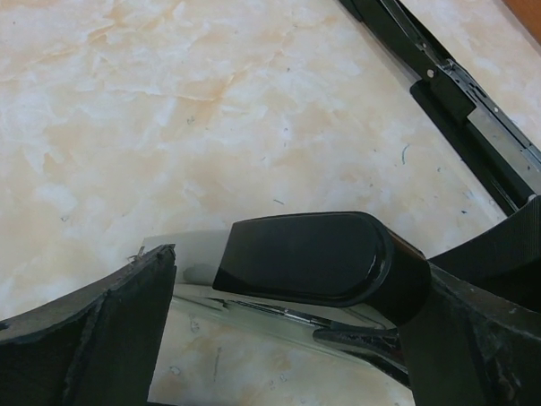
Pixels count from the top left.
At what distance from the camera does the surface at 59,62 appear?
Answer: roughly 271 mm
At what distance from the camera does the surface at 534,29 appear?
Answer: roughly 349 mm
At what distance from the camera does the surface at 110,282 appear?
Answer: roughly 106 mm
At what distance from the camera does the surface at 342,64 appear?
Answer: roughly 306 mm
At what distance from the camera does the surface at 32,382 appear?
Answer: roughly 66 mm
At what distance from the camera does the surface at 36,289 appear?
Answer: roughly 212 mm
